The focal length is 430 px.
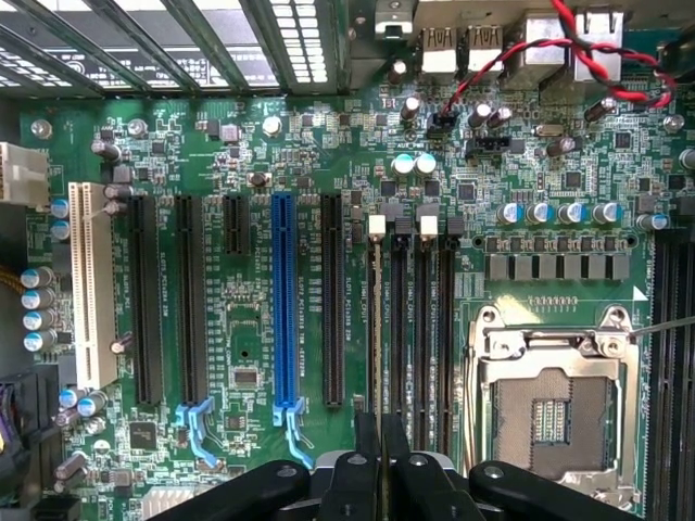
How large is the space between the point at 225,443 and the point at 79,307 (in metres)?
0.086

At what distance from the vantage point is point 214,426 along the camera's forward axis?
0.193 m

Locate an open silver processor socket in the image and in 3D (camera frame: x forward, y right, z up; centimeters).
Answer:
[548,417], at (18.9, 9.0, -6.8)

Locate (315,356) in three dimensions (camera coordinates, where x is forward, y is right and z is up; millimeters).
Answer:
(191, -14, -41)

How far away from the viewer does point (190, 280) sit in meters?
0.185

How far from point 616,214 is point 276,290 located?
14.6 centimetres

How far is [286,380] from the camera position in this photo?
0.185m

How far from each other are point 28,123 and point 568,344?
255mm

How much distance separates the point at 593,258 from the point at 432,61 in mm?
106

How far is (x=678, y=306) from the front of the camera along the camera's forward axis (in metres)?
0.186

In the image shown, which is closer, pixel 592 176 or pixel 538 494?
pixel 538 494

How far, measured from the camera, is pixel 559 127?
0.183 meters

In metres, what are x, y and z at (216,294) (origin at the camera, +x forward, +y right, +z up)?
(0.190, -0.058, -0.013)

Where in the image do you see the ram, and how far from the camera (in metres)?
[377, 327], 0.185 metres

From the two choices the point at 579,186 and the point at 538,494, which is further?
the point at 579,186

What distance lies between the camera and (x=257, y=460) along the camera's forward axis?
0.194 meters

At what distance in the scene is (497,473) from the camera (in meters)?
0.100

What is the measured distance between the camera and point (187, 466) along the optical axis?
0.194 m

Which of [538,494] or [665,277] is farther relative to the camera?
[665,277]

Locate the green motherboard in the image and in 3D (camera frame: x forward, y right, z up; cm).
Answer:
(240,359), at (19.1, -4.8, -4.2)
